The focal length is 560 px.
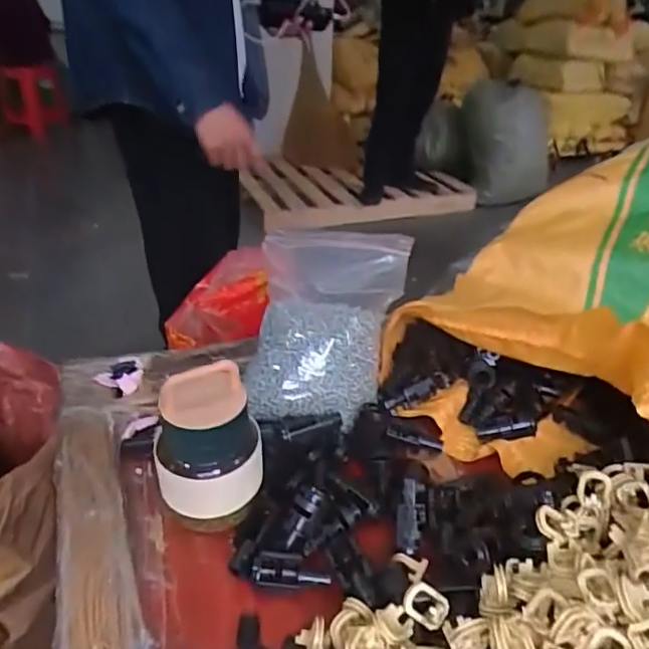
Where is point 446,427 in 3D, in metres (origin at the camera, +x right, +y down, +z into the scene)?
(0.112, 0.094, 0.512)

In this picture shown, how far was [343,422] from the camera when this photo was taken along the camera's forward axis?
0.50 metres

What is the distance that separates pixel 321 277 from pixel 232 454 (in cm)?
22.0

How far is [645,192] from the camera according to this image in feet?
1.97

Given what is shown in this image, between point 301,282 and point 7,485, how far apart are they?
429mm

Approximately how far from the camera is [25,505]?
675 millimetres

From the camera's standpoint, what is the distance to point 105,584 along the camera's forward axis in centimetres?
36.6

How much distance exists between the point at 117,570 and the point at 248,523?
9.8cm

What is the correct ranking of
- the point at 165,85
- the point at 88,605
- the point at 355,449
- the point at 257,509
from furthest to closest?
the point at 165,85, the point at 355,449, the point at 257,509, the point at 88,605

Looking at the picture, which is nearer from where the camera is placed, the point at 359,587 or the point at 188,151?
the point at 359,587

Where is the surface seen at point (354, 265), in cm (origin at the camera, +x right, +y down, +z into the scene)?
(3.0, -5.9, 56.5)

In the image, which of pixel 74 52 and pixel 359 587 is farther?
pixel 74 52

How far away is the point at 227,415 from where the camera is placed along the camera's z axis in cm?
37.8

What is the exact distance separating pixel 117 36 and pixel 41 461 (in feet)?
2.28

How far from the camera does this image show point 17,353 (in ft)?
3.01

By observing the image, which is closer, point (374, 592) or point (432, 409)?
point (374, 592)

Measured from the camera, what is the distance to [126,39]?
0.92 meters

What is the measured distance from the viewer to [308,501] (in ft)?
1.32

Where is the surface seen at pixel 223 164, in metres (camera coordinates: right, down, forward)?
(-0.192, -0.304, 1.061)

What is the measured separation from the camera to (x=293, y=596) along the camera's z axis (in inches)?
15.00

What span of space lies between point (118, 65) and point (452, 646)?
1.03 meters

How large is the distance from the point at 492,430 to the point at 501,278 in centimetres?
18.3

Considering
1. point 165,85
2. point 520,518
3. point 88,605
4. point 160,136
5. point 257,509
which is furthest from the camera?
point 160,136
